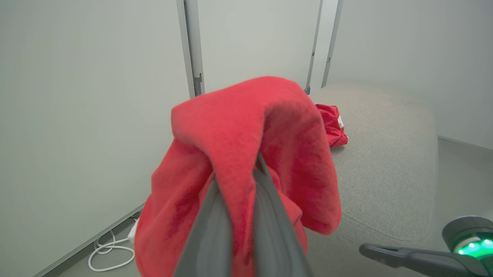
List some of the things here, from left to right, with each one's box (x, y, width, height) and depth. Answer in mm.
- white cable: [88, 230, 47, 42], 625 mm
- gray upholstered ottoman: [307, 84, 131, 193], 447 mm

